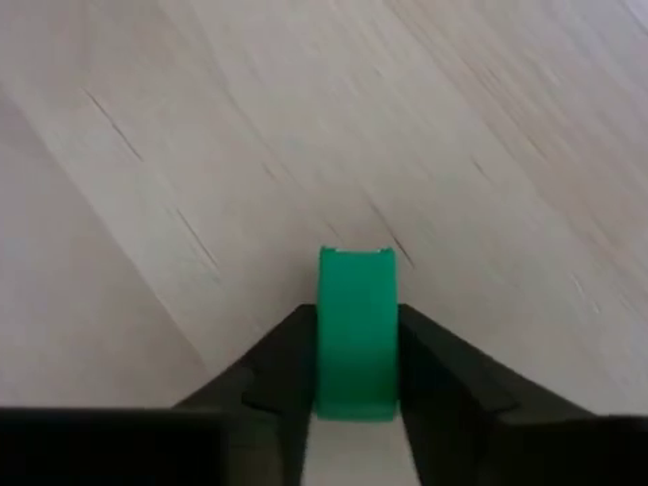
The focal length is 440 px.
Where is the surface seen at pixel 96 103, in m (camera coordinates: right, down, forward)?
(-0.059, -0.036, 0.111)

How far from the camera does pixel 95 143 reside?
110 millimetres

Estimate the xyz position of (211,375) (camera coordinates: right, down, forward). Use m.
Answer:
(-0.028, 0.033, 0.107)

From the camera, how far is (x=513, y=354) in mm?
105

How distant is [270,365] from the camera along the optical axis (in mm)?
71

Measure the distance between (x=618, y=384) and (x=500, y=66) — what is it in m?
0.08

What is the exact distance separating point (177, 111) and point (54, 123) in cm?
3.3

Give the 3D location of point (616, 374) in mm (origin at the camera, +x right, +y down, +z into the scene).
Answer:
(69, 31, 105)

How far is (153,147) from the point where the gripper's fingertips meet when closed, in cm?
6.7

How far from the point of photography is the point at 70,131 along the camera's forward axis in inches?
4.35

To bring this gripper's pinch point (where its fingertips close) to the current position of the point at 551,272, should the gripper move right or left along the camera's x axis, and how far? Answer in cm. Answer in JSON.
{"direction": "right", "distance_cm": 4.8}

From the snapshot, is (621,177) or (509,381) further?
(621,177)

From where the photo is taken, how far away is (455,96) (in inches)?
4.25

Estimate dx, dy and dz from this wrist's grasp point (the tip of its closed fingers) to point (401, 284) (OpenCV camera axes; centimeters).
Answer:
(1.2, -1.0, -0.3)

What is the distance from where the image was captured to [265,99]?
4.30 inches

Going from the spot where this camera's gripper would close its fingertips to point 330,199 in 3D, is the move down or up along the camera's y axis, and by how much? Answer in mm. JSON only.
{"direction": "up", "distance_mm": 31}

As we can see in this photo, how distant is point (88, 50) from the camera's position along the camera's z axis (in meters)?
0.11

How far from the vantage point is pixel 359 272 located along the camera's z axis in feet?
0.30

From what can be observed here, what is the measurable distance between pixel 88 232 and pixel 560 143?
11.9 cm

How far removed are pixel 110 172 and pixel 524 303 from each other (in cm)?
10.8

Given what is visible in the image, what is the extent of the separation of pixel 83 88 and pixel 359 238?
0.266ft

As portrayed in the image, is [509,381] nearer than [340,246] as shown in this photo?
Yes

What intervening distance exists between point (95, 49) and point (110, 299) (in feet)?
0.21

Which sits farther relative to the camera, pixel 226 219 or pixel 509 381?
pixel 226 219

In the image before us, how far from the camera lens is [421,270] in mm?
107
